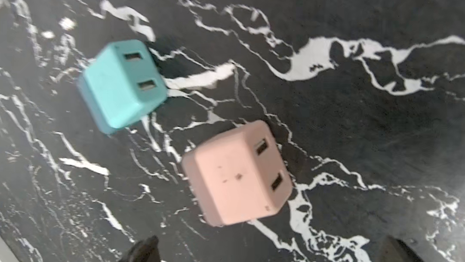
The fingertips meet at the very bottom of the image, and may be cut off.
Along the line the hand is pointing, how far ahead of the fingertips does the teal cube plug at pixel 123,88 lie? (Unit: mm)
88 millimeters.
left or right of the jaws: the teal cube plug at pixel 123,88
Left.
